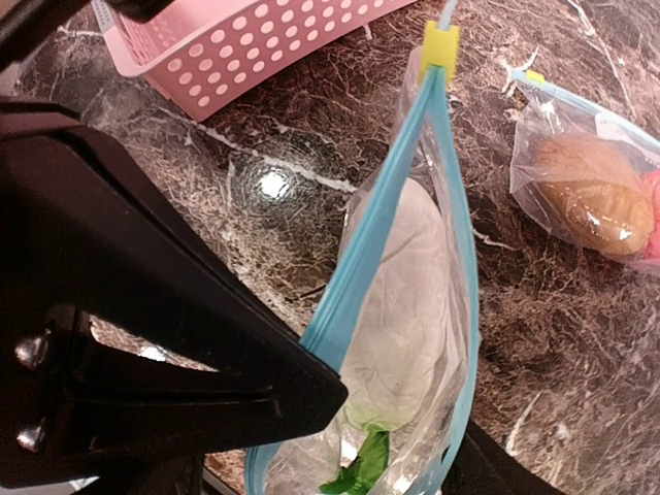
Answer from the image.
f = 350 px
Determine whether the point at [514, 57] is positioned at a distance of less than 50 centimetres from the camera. yes
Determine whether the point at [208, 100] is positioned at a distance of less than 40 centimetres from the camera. yes
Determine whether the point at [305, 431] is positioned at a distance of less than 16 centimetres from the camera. yes
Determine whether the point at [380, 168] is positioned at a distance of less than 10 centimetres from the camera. no
